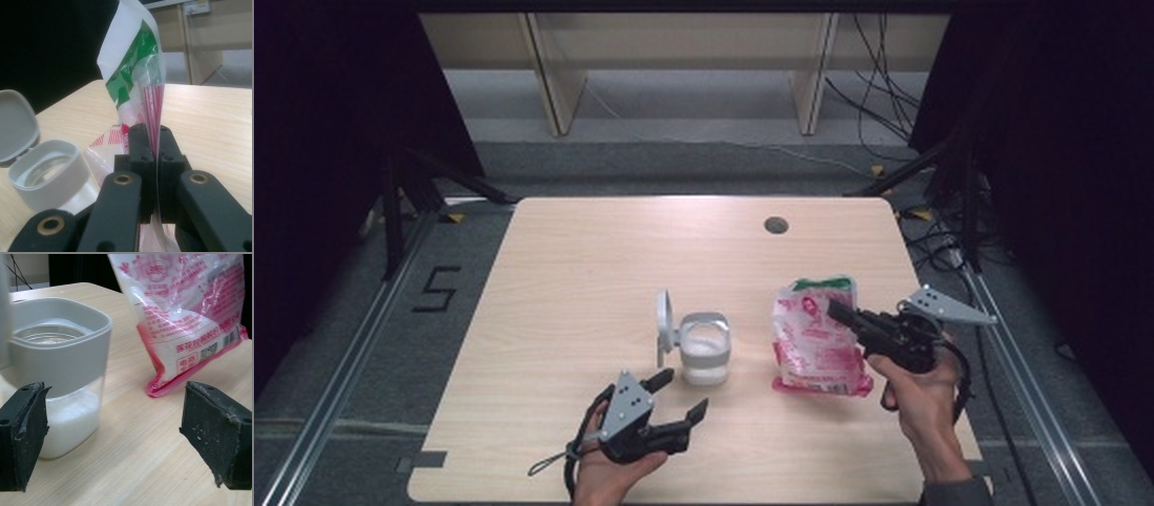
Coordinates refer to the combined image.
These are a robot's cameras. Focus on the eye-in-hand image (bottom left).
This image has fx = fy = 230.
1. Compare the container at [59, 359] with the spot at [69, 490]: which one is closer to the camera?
The container at [59, 359]
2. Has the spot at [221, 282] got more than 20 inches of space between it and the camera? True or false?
False
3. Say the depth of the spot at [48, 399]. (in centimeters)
About 14.0 centimeters
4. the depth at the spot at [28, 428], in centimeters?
About 7.2 centimeters
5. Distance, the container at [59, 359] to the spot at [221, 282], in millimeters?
About 199 millimeters
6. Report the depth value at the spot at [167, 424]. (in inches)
About 9.3 inches
